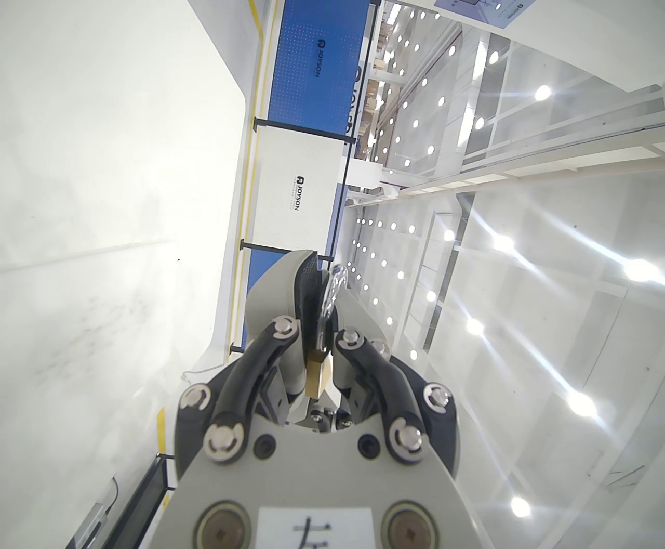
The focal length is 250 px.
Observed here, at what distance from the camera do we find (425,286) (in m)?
9.352

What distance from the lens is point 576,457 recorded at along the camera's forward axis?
464.9 cm

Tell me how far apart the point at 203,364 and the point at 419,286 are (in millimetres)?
8580

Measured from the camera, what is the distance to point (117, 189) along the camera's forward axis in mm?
230

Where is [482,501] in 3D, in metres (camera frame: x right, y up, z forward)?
(4.425, -6.320, 6.374)

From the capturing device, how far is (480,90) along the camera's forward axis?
7218 millimetres

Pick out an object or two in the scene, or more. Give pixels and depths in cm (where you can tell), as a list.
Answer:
- lock [318,371]
- worktop [104,156]: 20.7 cm

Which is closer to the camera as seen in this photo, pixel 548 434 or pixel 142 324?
pixel 142 324

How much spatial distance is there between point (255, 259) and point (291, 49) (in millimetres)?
2280

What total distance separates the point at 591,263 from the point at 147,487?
805.4 centimetres

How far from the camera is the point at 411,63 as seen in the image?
31.684 ft

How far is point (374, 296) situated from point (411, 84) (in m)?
8.977

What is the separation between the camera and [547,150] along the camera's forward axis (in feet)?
17.906

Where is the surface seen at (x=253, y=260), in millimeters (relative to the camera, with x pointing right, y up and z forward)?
(-894, 182, 3167)

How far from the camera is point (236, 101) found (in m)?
0.459

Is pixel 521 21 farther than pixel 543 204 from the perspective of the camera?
No

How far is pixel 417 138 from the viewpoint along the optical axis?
9661 millimetres

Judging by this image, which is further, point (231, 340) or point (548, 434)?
point (548, 434)
